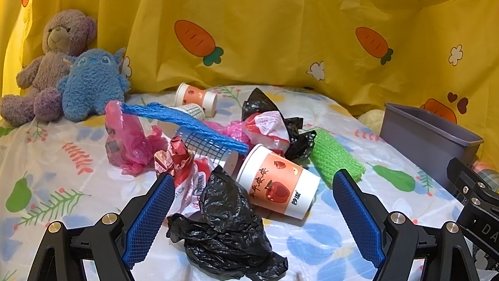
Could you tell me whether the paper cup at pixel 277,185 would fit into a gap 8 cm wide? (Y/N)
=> Y
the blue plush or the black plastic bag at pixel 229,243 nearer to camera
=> The black plastic bag
